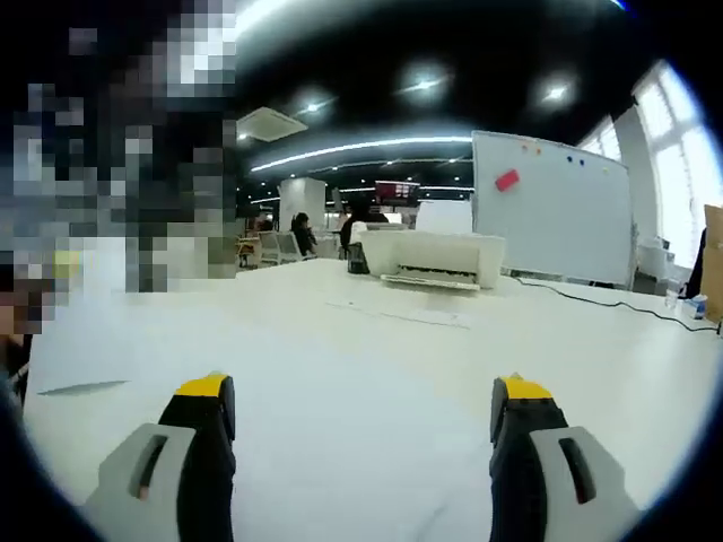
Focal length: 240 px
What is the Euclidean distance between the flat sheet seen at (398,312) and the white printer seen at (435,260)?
It comes to 300mm.
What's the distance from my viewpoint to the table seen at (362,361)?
252mm.
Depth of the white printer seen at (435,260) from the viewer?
Roughly 662mm.
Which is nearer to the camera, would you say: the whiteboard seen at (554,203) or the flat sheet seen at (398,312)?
Closer: the flat sheet
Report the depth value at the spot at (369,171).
Estimated at 5294mm.
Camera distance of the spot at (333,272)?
About 795mm from the camera.
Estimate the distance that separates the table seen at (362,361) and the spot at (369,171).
I get 5657mm.
